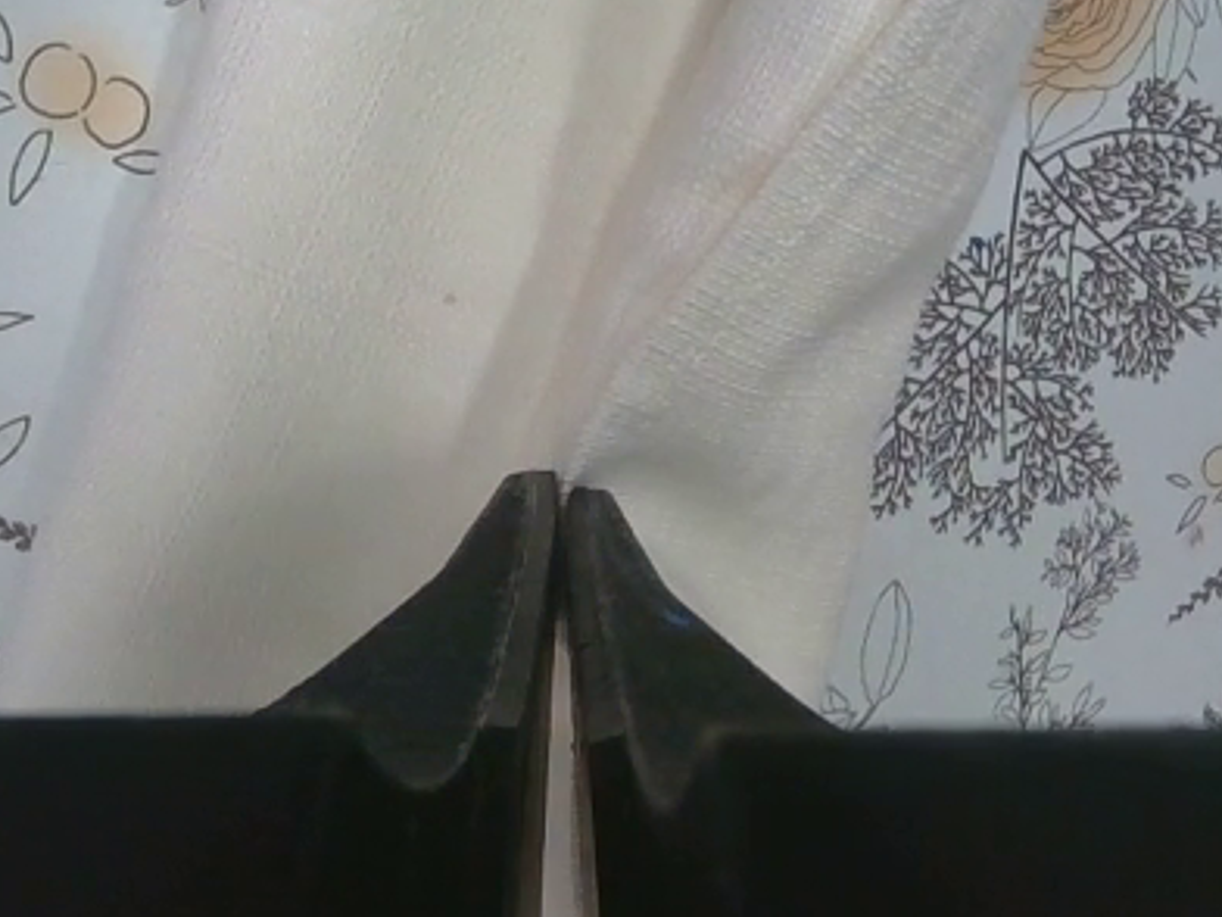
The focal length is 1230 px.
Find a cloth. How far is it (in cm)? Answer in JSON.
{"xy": [584, 145], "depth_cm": 16.2}
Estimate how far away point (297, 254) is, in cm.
15.3
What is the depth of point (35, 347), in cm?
16.0
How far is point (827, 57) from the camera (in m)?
0.137
